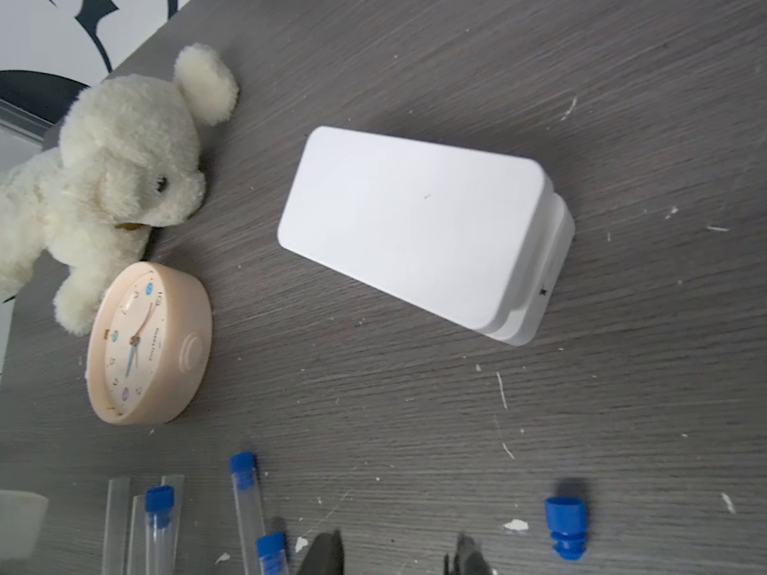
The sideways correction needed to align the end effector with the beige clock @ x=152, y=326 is 0.200 m left.
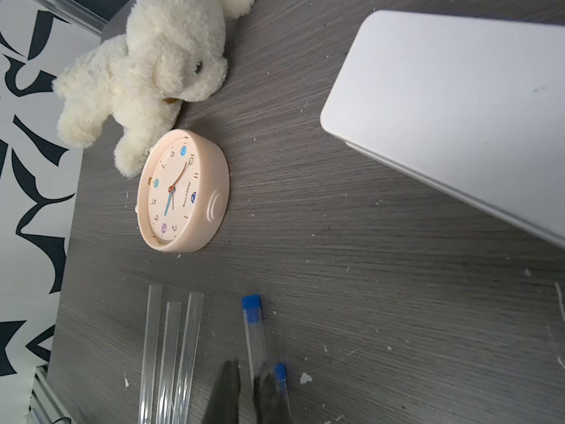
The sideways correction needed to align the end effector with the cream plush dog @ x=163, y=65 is 0.090 m left.
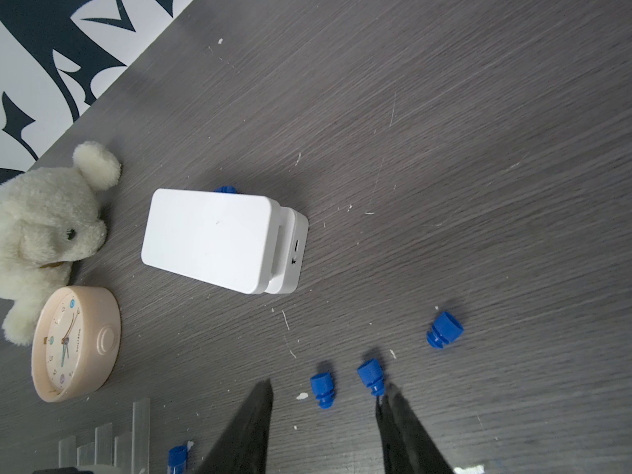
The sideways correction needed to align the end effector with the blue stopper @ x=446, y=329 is 0.070 m right.
